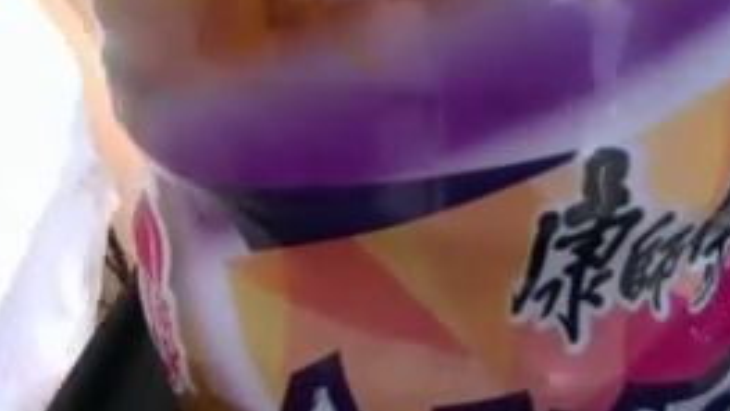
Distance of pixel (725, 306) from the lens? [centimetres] Its depth is about 8 cm.
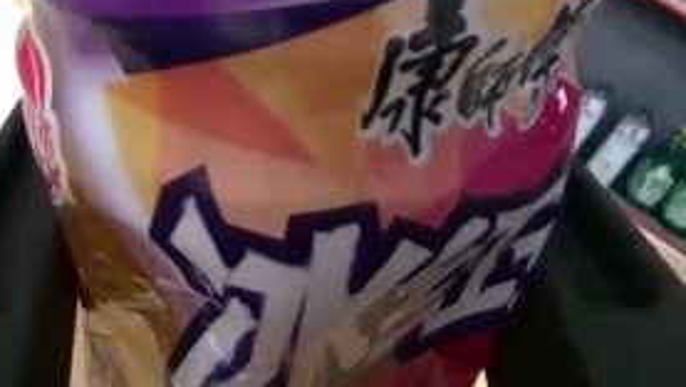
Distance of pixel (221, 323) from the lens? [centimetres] Its depth is about 8 cm.
